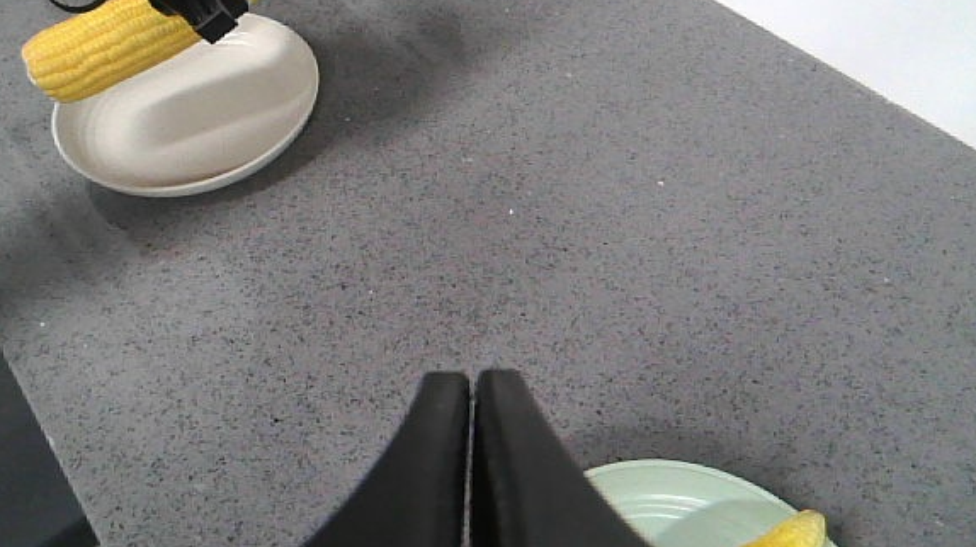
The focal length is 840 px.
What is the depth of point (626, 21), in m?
0.685
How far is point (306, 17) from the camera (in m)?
0.702
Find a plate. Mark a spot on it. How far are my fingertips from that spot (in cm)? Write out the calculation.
Where the fingertips would meet: at (474, 431), depth ≈ 12.0 cm
Plate: at (189, 126), depth ≈ 61.6 cm
Ahead = object depth - fingertip depth = 61.6 - 12.0 = 49.6 cm
Right of the fingertips ≈ -20.7 cm
Down from the fingertips ≈ -9.9 cm
Distance = √(ahead² + right² + down²) = √(49.6² + (-20.7)² + (-9.9)²) = 54.7 cm
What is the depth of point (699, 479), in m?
0.417
